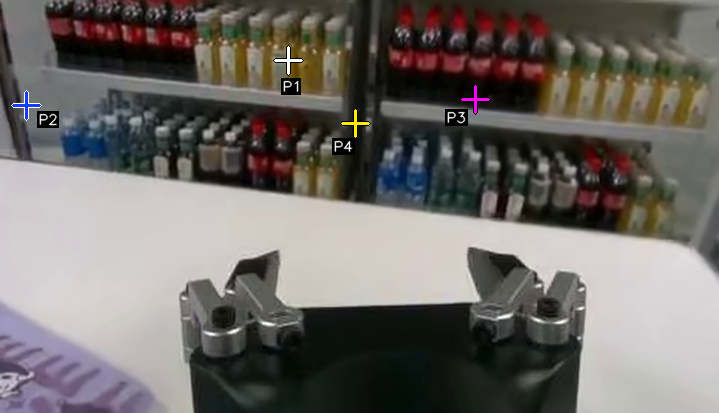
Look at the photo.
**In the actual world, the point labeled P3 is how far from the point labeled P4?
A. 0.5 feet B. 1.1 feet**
B. 1.1 feet

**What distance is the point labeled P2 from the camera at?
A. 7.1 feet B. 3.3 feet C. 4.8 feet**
C. 4.8 feet

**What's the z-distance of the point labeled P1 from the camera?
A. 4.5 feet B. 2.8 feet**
A. 4.5 feet

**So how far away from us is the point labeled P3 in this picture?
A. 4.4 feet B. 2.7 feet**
A. 4.4 feet

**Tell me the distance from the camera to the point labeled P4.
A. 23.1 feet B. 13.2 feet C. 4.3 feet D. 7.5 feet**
C. 4.3 feet

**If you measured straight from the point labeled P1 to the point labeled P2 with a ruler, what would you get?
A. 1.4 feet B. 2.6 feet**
B. 2.6 feet

